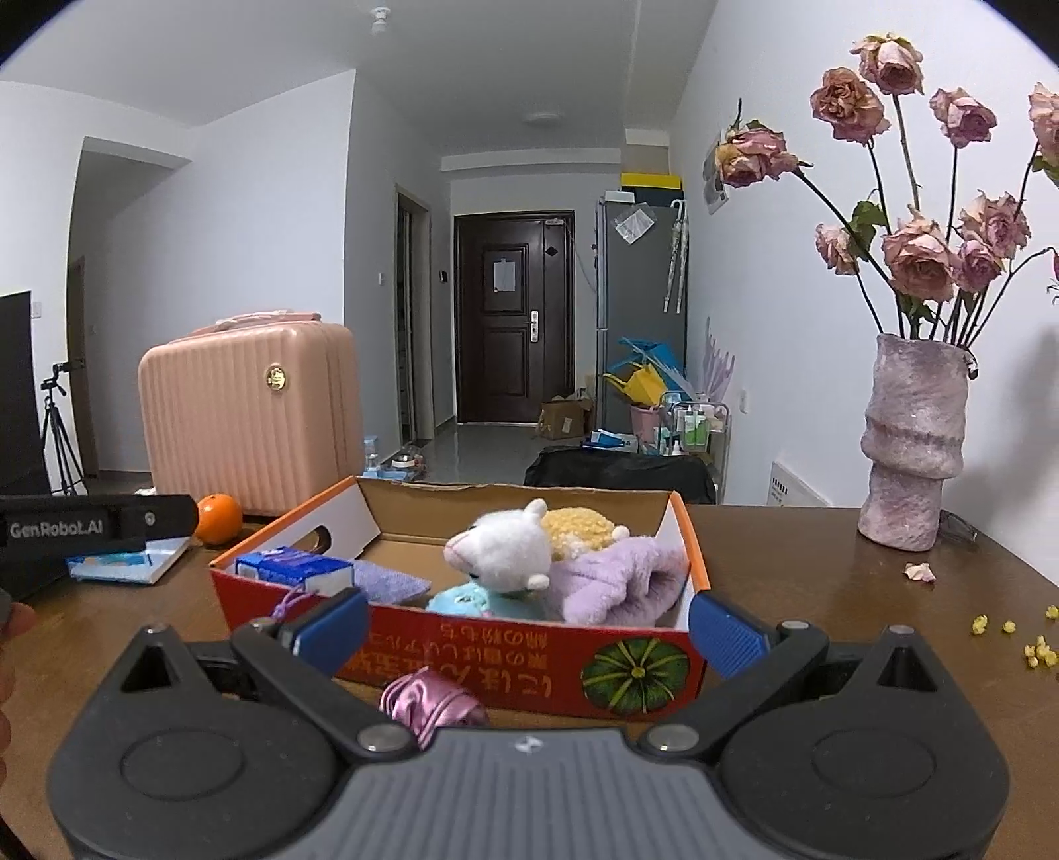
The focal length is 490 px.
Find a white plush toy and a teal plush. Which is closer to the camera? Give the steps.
White plush toy: at (507, 553), depth ≈ 26.8 cm
Teal plush: at (464, 601), depth ≈ 32.1 cm
Compare the depths: 26.8 < 32.1
Answer: white plush toy
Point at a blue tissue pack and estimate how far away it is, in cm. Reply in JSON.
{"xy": [292, 571], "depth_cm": 28.5}
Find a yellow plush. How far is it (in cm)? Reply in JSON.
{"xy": [580, 526], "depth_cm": 33.7}
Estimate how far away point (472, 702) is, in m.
0.219
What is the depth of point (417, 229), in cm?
369.5
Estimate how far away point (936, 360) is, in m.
0.371
